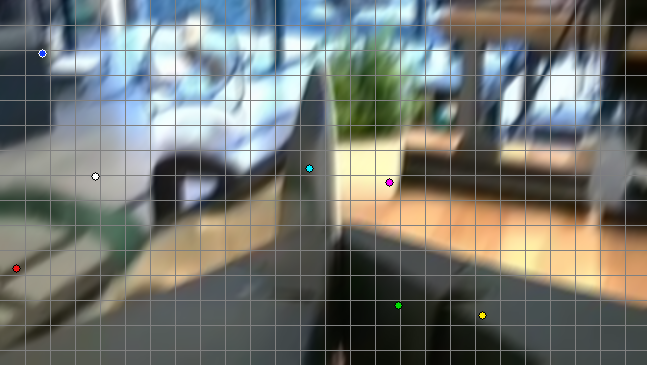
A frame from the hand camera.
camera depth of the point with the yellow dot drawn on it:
0.2 ft
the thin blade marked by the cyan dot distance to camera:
0.4 ft
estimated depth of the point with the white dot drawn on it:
9.5 ft
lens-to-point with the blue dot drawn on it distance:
11.1 ft
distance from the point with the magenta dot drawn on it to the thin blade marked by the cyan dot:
1.7 ft
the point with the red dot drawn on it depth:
7.1 ft
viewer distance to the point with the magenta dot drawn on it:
2.1 ft
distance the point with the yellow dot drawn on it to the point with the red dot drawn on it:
7.8 ft
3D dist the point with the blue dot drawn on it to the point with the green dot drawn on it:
12.2 ft
